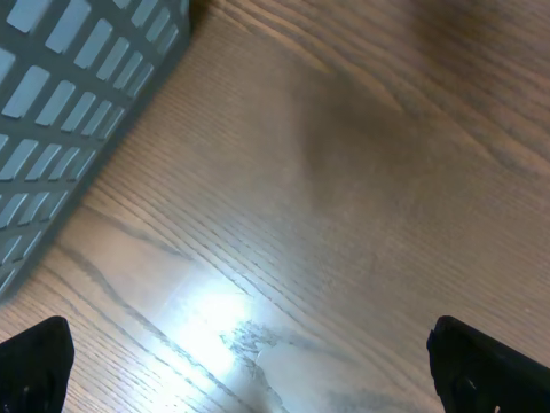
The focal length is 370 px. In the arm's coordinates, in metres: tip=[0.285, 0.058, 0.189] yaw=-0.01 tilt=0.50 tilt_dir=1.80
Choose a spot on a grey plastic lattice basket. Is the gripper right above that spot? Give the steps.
Grey plastic lattice basket: at (16, 79)
Going straight down, the gripper lands at: (277, 258)
Error right in the image ≈ -0.108 m
Error up in the image ≈ 0.090 m
Image right, in the arm's axes = (cos(yaw), sin(yaw)) = (cos(-0.01), sin(-0.01)) = (1.000, -0.010)
Image up, in the arm's axes = (-sin(yaw), cos(yaw)) = (0.010, 1.000)
Move = error right × image right + error up × image up = -0.108 × (1.000, -0.010) + 0.090 × (0.010, 1.000) = (-0.107, 0.091) m
Goal = tip + move = (0.285, 0.058) + (-0.107, 0.091) = (0.178, 0.149) m
Length of the move = √((-0.107)² + 0.091²) = 0.140 m
Lined up (within 0.02 m)? 0.140 ≥ 0.02, so no
